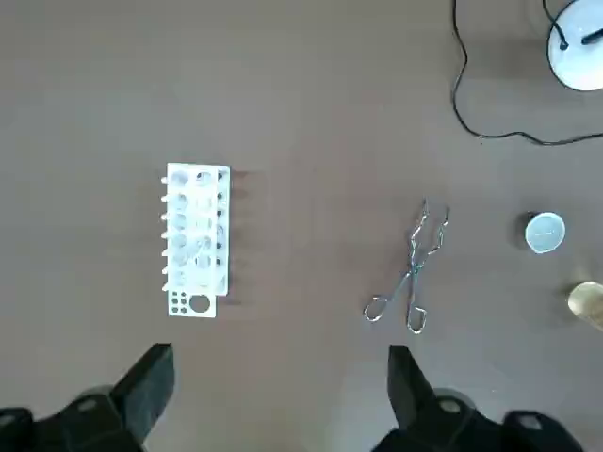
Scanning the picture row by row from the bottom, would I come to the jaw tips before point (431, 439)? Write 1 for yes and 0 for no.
0
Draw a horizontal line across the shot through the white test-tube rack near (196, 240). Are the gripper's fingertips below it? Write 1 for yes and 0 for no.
1
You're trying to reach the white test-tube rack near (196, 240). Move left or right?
left
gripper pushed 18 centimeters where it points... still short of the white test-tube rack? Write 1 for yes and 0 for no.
1
